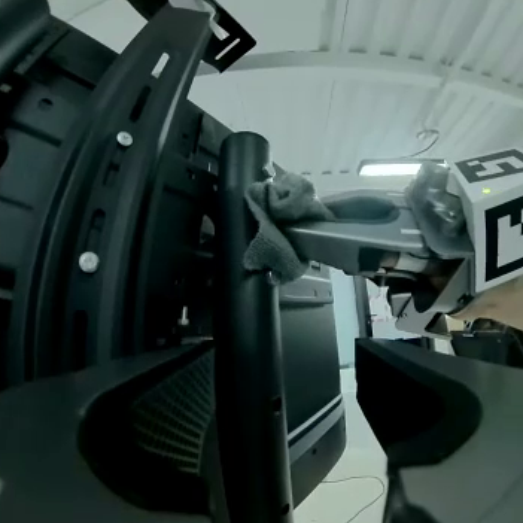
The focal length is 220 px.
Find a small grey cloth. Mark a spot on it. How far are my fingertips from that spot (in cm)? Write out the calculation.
Where the fingertips would meet: at (301, 337), depth: about 11.0 cm
Small grey cloth: at (285, 200), depth: about 15.6 cm
Forward = object depth - fingertip depth = 15.6 - 11.0 = 4.6 cm
Right of the fingertips: about -0.9 cm
Down from the fingertips: about -7.7 cm
Distance = sqrt(forward^2 + right^2 + down^2) = sqrt(4.6^2 + (-0.9)^2 + (-7.7)^2) = 9.0 cm
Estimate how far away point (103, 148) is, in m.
0.123
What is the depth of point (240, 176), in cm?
18.2
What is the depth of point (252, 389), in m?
0.136
